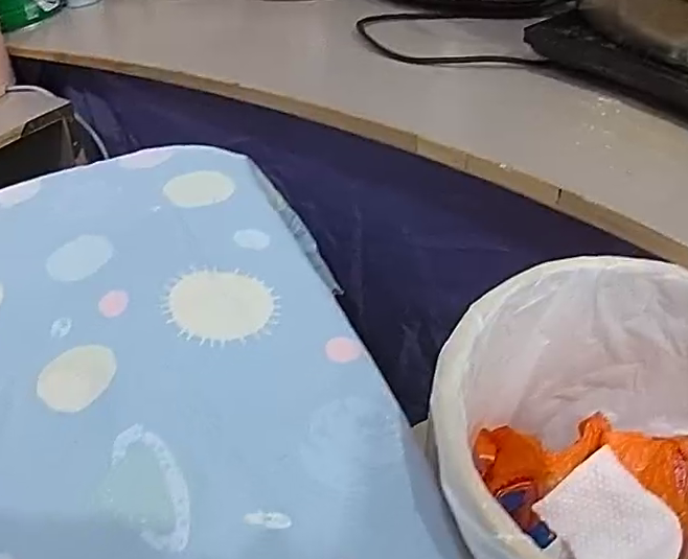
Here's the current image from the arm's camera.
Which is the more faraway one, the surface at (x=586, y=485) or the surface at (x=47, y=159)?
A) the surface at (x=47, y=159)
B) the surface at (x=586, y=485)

A)

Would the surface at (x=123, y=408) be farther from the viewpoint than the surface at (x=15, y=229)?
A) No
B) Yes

A)

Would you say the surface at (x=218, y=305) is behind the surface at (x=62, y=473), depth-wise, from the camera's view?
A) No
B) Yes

B)

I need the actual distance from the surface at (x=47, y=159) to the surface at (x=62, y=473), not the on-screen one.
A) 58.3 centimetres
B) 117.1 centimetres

A)

